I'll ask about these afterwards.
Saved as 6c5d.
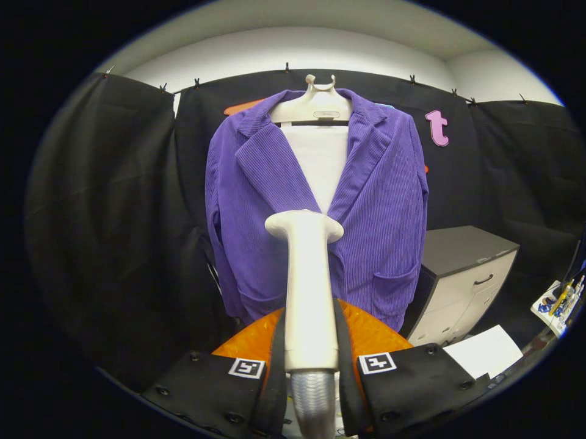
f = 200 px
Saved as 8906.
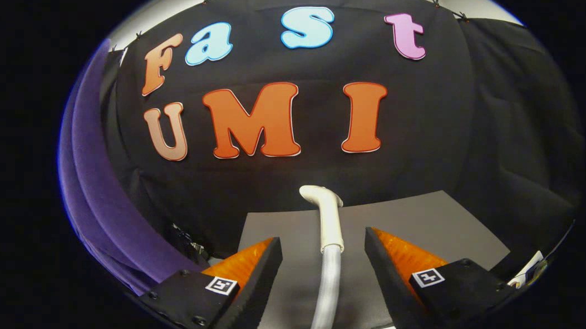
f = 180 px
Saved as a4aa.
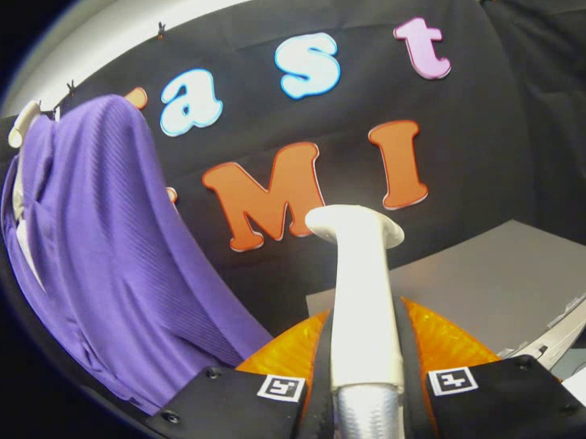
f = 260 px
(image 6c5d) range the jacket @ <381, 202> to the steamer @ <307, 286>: 28.5 centimeters
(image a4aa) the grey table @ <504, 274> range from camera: 33.5 centimeters
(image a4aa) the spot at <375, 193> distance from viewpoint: 81.0 centimeters
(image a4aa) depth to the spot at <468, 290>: 34.3 centimeters
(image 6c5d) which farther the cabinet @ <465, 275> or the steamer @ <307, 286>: The cabinet
